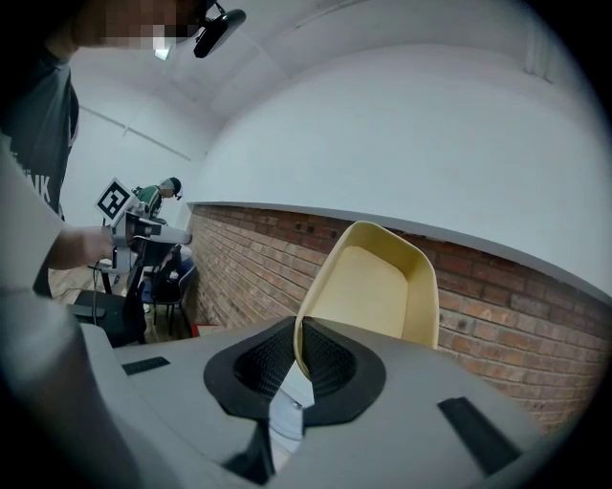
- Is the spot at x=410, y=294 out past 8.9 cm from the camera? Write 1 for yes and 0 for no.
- 1
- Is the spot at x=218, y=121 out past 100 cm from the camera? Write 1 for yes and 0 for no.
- 1
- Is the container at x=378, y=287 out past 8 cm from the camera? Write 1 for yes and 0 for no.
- 1
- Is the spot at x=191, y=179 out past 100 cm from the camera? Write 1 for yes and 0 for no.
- 1
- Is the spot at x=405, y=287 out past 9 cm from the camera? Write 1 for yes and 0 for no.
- 1
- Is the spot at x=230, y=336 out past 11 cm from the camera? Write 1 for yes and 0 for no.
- 0
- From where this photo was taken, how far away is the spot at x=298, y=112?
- approximately 76.2 cm
